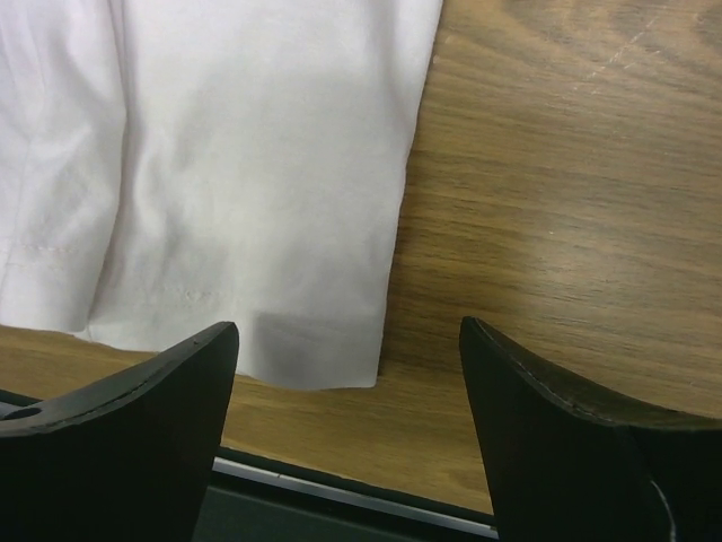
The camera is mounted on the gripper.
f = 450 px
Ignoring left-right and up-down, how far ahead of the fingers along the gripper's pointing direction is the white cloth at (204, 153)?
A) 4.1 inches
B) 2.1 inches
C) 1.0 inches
B)
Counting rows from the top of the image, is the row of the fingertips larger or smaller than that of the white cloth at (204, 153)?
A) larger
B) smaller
A)
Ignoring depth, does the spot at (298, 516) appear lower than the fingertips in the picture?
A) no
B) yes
B)
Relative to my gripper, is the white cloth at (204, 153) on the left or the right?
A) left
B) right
A)
